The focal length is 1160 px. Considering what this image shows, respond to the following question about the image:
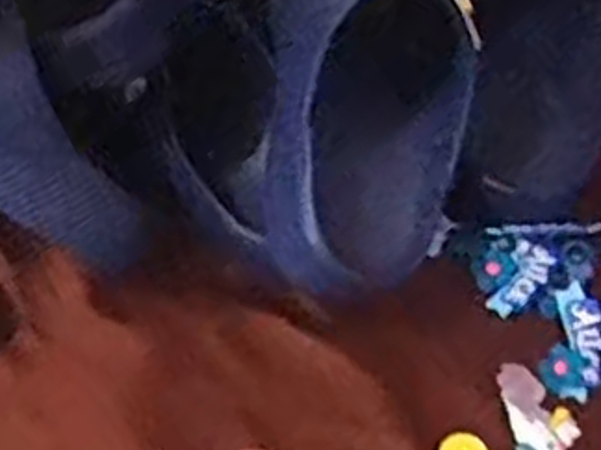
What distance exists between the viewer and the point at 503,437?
61.2 centimetres

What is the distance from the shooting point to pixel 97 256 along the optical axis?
0.618 meters

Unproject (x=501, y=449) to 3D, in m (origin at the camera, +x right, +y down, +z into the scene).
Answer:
(0.105, 0.117, 0.610)

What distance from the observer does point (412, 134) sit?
641 mm

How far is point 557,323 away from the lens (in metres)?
0.643

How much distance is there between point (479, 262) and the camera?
0.660 metres

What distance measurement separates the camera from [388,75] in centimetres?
63.0

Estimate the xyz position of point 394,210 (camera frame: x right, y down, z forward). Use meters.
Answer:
(0.053, -0.008, 0.653)

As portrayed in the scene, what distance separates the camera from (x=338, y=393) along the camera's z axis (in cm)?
63.1

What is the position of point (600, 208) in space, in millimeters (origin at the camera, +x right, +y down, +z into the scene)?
(174, -10, 676)

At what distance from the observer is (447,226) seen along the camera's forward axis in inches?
26.03

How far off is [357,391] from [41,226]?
0.621ft

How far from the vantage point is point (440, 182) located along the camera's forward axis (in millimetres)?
655

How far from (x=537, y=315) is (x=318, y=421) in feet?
0.443

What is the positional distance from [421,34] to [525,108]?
9.8 cm

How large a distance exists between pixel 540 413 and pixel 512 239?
0.104 m

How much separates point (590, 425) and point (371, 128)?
0.639 feet
